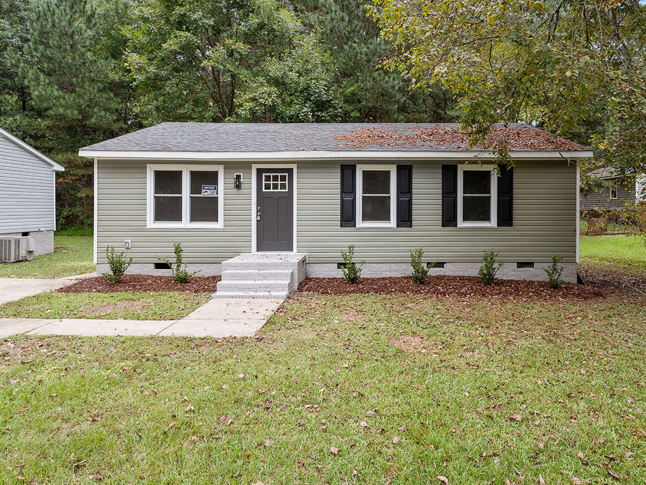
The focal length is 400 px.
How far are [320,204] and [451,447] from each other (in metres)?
6.96

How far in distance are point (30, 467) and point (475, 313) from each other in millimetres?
5537

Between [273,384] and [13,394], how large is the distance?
2051 mm

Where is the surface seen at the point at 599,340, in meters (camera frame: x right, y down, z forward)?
(3.28, 1.16, 4.79)

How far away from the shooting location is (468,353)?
170 inches

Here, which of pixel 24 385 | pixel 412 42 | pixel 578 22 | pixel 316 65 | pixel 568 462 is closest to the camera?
pixel 568 462

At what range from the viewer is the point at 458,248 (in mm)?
9234

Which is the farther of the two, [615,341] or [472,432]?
[615,341]

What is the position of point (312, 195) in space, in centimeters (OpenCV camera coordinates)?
(-23, -106, 916)

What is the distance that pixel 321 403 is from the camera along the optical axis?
10.4 feet

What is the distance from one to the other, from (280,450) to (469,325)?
3666 mm

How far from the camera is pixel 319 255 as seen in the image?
9.19 meters

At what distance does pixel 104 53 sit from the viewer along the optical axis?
21145mm

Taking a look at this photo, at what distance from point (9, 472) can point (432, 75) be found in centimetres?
704

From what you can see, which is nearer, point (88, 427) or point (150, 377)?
point (88, 427)

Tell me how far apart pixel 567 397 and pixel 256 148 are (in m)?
7.43

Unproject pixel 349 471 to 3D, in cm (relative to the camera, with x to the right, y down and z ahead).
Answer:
(15, 135, 239)

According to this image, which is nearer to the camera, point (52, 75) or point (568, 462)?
point (568, 462)

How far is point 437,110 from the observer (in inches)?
795

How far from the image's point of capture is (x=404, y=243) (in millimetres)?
9197

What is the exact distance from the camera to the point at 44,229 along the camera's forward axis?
51.4ft

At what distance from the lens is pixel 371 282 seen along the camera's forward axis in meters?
8.62

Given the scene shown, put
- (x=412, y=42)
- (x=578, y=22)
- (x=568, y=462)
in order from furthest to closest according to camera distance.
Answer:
(x=412, y=42)
(x=578, y=22)
(x=568, y=462)
